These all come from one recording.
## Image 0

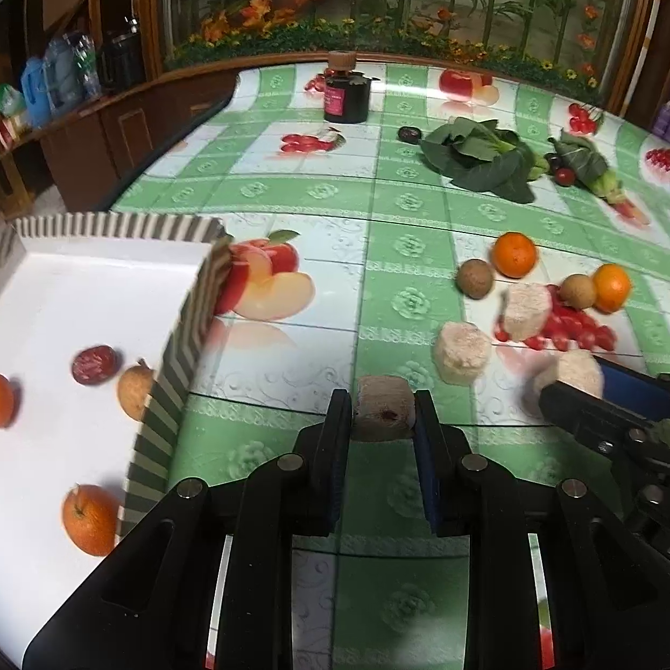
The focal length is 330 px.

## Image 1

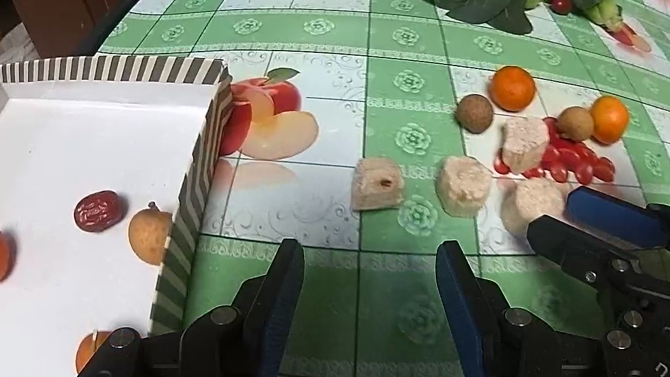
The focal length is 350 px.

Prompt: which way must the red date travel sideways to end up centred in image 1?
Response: right

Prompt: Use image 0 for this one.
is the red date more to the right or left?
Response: left

